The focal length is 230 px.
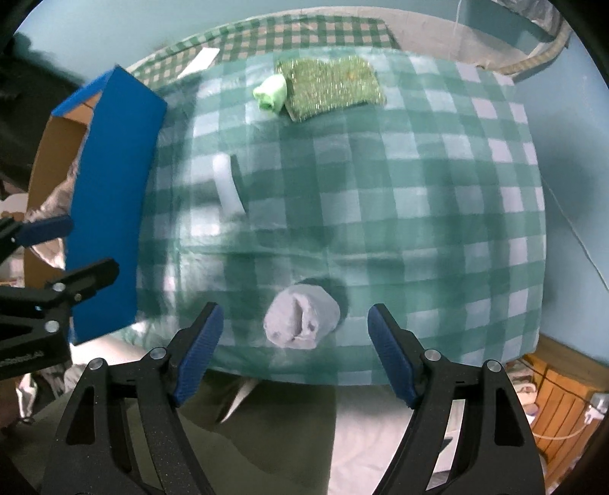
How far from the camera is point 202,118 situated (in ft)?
0.788

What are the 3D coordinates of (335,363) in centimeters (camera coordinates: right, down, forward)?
(4.1, 11.7, 21.2)

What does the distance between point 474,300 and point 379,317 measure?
177 mm

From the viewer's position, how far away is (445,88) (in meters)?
0.191

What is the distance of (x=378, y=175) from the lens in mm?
207

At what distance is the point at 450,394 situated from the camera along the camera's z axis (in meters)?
0.050

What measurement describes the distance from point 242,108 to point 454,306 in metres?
0.314

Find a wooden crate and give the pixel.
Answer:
(560, 404)

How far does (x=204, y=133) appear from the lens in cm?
23.9

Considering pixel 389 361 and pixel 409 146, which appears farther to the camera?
pixel 409 146

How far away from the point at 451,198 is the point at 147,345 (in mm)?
403

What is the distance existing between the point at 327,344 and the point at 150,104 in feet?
1.147

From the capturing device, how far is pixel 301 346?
177 mm

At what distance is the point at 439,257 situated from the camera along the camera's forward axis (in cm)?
19.6

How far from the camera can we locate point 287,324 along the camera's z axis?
16.8 centimetres

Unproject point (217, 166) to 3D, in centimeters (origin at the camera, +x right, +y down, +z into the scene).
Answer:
(-8.0, -8.3, 22.6)

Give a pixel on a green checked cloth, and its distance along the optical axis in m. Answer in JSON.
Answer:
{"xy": [419, 198], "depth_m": 0.200}

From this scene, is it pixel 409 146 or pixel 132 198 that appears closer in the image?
pixel 409 146
